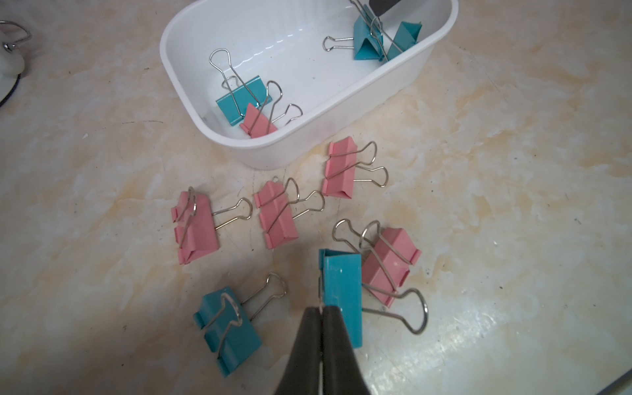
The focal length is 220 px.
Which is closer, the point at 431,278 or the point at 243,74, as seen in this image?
the point at 431,278

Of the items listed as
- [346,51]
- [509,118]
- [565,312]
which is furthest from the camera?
[346,51]

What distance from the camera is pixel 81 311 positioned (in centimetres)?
18.6

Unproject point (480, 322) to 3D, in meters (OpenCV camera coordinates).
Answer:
(0.124, 0.091, 0.170)

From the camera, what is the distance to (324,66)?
0.833 ft

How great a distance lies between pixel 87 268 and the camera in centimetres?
19.6

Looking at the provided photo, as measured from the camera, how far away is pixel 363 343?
0.169 m

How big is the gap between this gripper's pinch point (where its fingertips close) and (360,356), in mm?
100

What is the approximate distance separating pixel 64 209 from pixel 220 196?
0.154 meters

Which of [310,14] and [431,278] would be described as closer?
[431,278]

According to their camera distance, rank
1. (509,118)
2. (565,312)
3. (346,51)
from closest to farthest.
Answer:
(565,312) < (509,118) < (346,51)

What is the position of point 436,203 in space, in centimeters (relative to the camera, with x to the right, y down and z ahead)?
(10.6, 0.7, 20.0)

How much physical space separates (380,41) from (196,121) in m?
0.208

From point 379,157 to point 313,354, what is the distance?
0.592 feet

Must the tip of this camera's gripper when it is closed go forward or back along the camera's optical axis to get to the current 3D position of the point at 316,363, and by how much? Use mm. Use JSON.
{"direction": "back", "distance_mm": 30}

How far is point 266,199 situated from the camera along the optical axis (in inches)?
7.70

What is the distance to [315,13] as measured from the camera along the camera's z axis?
0.264 meters

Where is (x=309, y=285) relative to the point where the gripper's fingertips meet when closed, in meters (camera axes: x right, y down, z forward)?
(-0.008, 0.020, 0.089)

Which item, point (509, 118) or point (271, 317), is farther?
point (509, 118)

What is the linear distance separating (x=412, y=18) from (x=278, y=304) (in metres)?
0.293

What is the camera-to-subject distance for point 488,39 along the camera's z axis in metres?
0.258

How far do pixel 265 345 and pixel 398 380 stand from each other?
0.333ft

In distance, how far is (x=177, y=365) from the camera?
17.0cm

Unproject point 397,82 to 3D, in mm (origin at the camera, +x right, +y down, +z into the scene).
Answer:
(72, -97, 204)

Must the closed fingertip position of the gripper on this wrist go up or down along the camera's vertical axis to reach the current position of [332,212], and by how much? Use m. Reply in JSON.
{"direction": "up", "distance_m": 0.036}

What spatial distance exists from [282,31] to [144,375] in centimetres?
33.5

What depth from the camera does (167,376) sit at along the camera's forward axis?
0.553 feet
